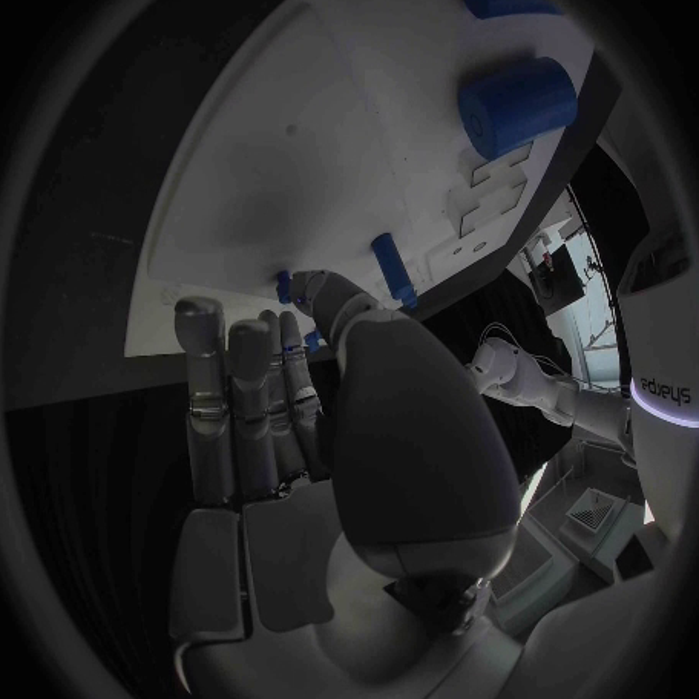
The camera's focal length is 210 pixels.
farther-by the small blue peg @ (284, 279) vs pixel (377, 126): 2.1 inches
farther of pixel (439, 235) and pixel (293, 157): Pixel (439, 235)
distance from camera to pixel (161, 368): 6.9 inches
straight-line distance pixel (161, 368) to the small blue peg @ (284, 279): 7.4 inches
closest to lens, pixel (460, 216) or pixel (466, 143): Pixel (466, 143)
